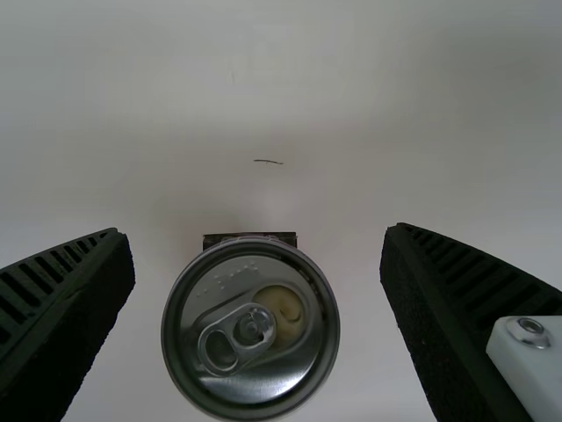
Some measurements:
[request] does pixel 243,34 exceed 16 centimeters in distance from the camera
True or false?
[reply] True
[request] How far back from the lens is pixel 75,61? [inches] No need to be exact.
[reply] Approximately 11 inches
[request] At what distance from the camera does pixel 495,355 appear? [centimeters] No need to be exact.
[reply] Approximately 7 centimeters
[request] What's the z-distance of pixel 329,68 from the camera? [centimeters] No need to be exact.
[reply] Approximately 28 centimeters
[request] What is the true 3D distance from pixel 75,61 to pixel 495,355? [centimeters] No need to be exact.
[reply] Approximately 32 centimeters
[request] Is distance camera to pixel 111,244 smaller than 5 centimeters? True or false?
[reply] False
